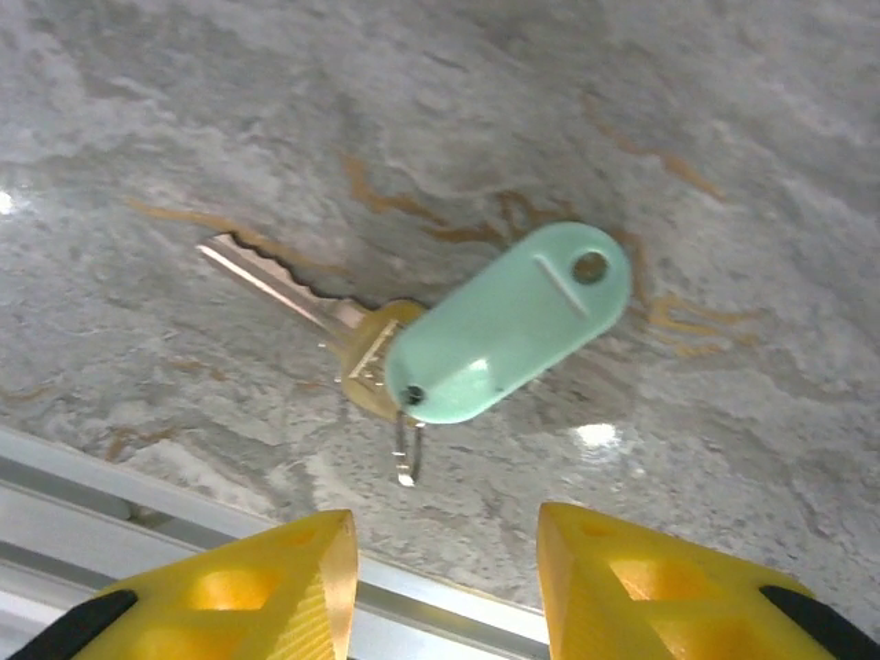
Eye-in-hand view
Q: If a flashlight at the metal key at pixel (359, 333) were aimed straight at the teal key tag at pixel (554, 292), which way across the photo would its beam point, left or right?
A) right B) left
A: A) right
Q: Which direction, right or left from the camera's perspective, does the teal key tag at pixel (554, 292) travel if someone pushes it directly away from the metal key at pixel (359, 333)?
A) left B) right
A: B) right
